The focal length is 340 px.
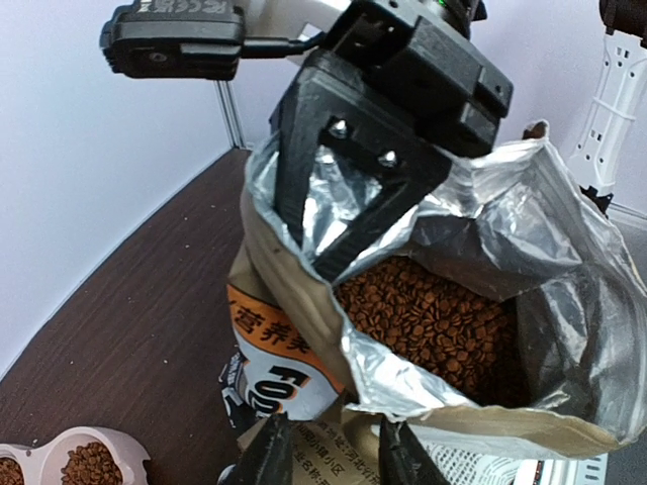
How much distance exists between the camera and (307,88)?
0.100m

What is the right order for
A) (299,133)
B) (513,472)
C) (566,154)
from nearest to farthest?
1. (299,133)
2. (513,472)
3. (566,154)

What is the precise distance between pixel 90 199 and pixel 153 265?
19.3 centimetres

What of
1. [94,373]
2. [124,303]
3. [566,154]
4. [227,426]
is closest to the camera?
[227,426]

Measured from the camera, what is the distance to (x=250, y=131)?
827mm

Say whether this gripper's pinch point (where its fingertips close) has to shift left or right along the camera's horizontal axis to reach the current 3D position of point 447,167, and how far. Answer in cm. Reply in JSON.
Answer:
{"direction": "right", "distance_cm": 4.3}

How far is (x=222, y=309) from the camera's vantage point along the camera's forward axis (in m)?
0.453

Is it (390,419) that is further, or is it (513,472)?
(513,472)

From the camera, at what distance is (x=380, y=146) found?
0.367 feet

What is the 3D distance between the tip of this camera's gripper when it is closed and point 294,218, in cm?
6.9

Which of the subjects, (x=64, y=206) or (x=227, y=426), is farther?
(x=64, y=206)

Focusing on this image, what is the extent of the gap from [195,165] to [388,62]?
0.764m

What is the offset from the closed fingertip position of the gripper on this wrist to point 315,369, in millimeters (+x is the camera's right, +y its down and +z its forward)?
(-8, -4, 45)

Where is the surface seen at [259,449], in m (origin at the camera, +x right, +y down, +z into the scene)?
(-0.017, 0.047, 0.071)

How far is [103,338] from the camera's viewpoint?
16.83 inches

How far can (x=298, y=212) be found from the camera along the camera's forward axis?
0.114 metres

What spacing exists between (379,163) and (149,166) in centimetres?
67.8

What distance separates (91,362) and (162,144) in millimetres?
471

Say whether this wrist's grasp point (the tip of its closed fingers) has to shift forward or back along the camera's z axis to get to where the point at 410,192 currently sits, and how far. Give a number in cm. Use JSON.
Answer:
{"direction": "forward", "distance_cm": 2.9}

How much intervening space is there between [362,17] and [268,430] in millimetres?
120

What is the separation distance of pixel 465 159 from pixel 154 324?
18.44 inches

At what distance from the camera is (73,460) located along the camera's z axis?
25.9 cm

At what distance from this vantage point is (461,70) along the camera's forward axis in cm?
9.0

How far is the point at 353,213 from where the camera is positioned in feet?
0.425

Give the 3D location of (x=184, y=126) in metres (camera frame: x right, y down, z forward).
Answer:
(-0.340, -0.290, 0.697)

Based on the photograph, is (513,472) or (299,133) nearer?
(299,133)

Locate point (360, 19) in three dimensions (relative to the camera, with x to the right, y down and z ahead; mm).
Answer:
(8, -71, 86)
